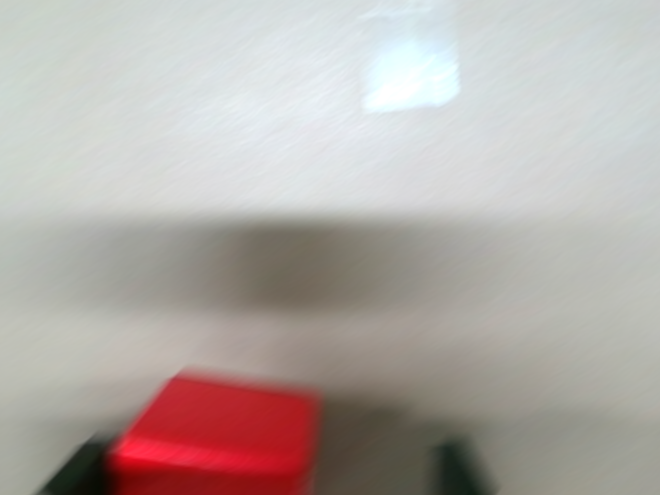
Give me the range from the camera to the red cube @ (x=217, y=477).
13.7 centimetres.
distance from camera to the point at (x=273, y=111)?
16.9 centimetres.
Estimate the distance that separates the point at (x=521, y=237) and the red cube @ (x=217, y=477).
11.6 centimetres.
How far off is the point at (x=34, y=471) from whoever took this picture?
18.3 centimetres.
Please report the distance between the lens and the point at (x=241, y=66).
16.7 centimetres.
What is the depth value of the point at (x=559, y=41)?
16.8 centimetres.
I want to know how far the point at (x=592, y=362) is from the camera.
18.2 centimetres.
